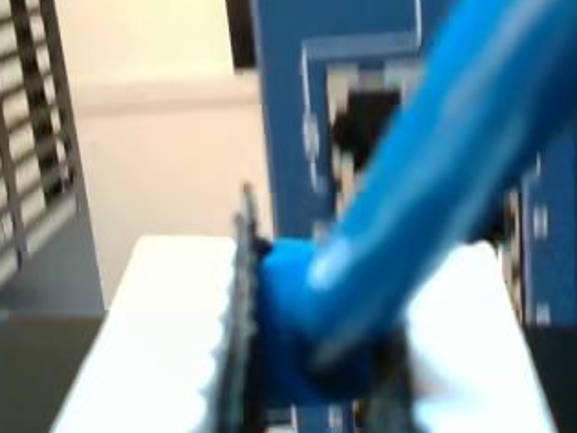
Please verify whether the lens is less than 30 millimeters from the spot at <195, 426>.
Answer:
No
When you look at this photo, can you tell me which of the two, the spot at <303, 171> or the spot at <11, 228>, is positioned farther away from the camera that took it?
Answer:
spot at <11, 228>
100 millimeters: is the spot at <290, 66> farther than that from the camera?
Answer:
Yes
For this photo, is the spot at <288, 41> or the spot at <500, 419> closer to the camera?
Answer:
spot at <500, 419>
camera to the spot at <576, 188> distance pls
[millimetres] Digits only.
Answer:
157
